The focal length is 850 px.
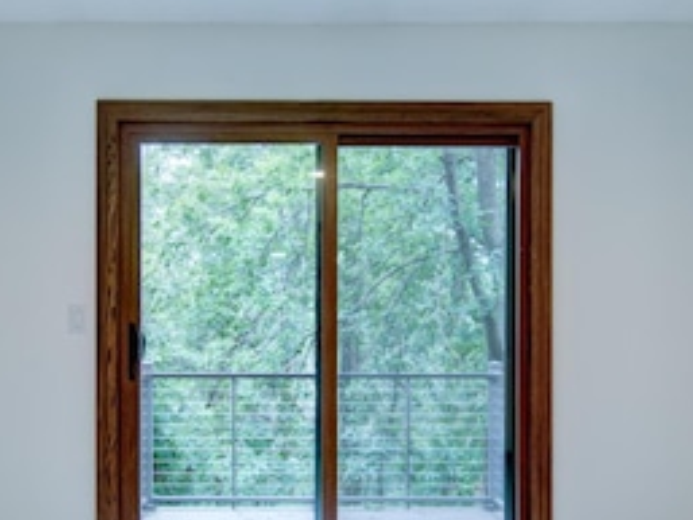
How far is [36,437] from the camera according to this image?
340cm

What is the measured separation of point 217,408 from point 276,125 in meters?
1.24

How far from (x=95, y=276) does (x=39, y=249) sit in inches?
10.1

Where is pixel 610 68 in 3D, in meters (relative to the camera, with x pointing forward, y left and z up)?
(3.65, -1.09, 0.78)

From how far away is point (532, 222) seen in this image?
358 cm

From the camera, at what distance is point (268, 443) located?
3.64 metres

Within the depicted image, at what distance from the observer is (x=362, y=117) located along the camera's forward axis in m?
3.59

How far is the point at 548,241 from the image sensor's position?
356cm

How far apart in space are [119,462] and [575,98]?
2.43 metres

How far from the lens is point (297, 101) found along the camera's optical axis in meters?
3.57

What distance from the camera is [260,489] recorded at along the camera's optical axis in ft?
12.0

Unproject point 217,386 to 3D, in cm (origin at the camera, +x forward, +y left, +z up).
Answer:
(365, 57, -56)

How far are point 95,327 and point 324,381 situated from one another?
976 mm

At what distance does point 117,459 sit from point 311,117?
163 cm

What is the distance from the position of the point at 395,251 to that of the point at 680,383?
1.32 meters

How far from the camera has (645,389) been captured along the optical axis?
3538 mm

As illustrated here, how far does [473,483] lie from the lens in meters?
3.67

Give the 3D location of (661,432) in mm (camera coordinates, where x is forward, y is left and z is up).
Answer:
(3524, -1317, -729)
